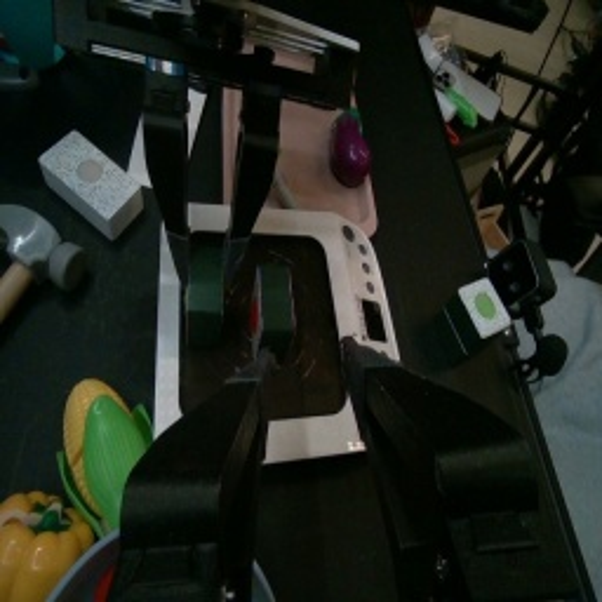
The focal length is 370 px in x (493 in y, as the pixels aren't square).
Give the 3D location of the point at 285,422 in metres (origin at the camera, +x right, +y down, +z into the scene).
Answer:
(-0.011, 0.059, 0.244)

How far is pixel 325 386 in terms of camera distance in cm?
26.1

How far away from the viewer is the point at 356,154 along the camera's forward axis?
36.8cm

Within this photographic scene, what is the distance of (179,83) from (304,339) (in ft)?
0.496

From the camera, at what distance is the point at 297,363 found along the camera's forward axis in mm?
260

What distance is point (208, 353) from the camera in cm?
24.3

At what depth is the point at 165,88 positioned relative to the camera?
0.533 ft

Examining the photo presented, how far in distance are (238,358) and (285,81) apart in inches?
5.27

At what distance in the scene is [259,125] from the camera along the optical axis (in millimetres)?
175

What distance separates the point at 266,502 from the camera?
254 mm

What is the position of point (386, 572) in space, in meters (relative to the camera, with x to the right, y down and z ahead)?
(0.060, 0.143, 0.258)

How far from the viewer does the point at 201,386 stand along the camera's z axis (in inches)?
9.21

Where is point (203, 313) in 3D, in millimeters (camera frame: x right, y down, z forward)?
(-59, 5, 221)

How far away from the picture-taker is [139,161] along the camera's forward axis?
326 mm
